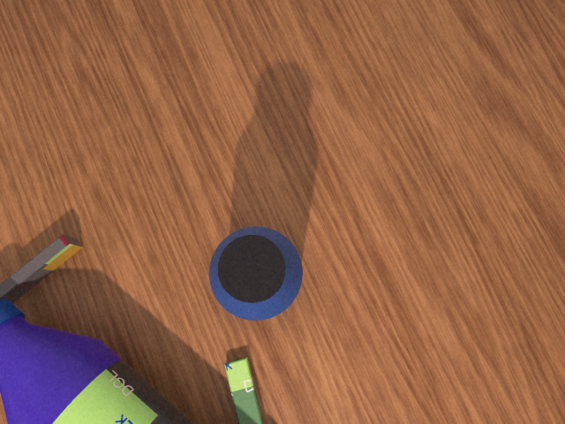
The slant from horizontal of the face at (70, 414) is 9°.
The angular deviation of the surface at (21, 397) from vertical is 62°.
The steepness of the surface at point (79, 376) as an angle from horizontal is 37°.
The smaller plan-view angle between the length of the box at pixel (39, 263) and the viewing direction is 50°.
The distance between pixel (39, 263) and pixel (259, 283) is 0.170 m.
